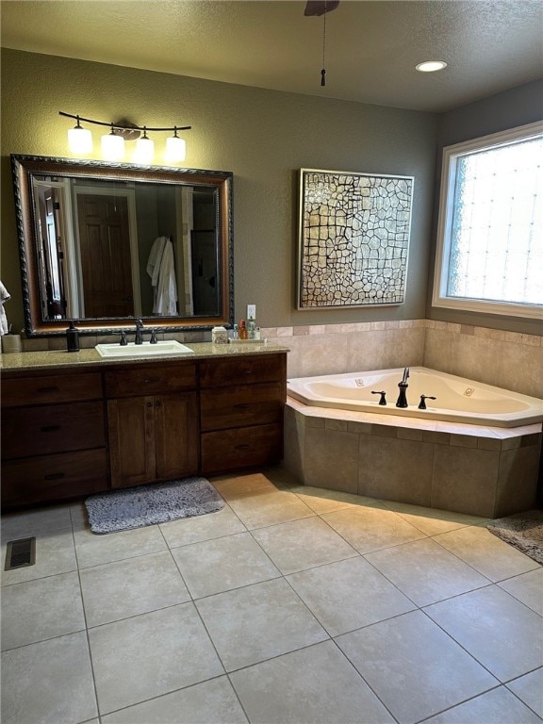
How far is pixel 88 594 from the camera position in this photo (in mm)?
2082

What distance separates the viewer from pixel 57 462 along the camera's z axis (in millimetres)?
2760

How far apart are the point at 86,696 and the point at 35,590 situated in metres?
0.67

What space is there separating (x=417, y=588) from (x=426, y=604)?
0.10 metres

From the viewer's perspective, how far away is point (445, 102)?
3.69 meters

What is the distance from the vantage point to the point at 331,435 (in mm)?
3021

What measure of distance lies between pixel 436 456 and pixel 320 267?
1.67 metres

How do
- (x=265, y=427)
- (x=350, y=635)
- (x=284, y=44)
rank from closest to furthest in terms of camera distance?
(x=350, y=635) < (x=284, y=44) < (x=265, y=427)

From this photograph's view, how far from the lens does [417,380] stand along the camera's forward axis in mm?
3979

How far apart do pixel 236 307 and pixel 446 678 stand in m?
2.57

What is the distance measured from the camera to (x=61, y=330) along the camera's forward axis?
308cm

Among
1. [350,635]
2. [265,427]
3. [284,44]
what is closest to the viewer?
[350,635]

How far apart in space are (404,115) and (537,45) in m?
1.27

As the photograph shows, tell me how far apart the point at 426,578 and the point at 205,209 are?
2605mm

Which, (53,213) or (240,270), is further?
(240,270)

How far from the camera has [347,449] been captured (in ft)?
9.86

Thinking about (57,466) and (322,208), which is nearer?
(57,466)

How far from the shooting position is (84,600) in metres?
2.04

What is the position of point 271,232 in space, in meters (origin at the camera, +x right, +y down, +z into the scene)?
(0.00, -0.96, 3.60)

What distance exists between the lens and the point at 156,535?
2537mm

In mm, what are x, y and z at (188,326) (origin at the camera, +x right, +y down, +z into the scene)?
(-587, -249, 3432)

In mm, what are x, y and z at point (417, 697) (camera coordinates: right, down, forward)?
(477, 1097, 1598)

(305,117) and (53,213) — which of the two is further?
(305,117)
